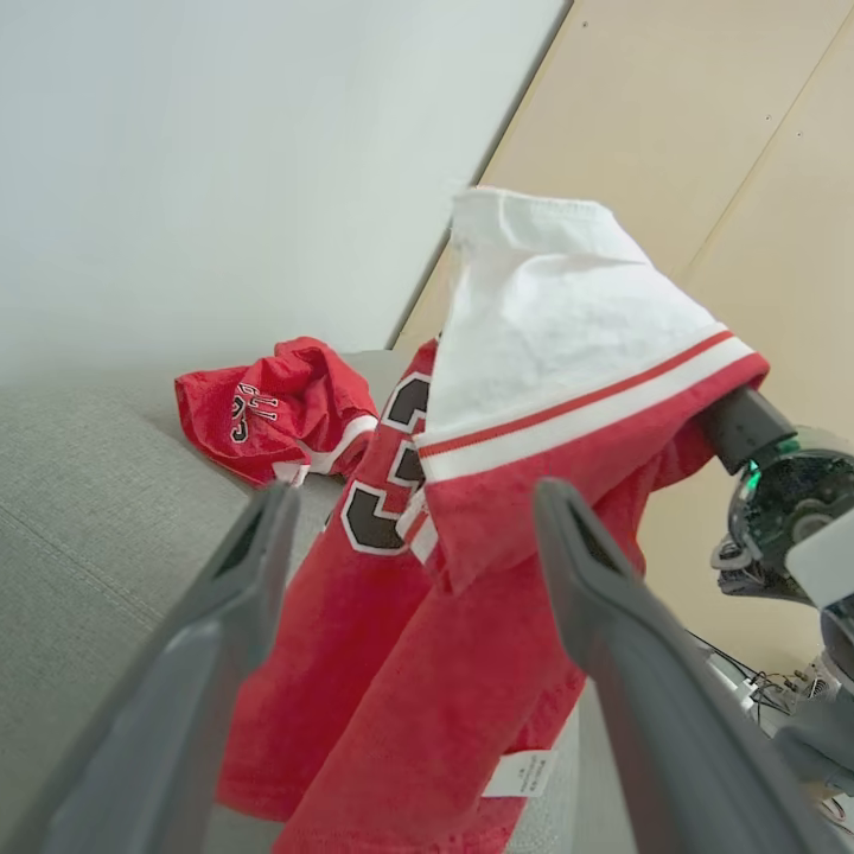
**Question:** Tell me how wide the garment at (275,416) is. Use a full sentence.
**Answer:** The width across the garment at (275,416) works out to 144 millimeters.

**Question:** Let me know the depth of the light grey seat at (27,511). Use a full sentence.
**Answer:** From where the picture was taken, the light grey seat at (27,511) is about 356 millimeters away.

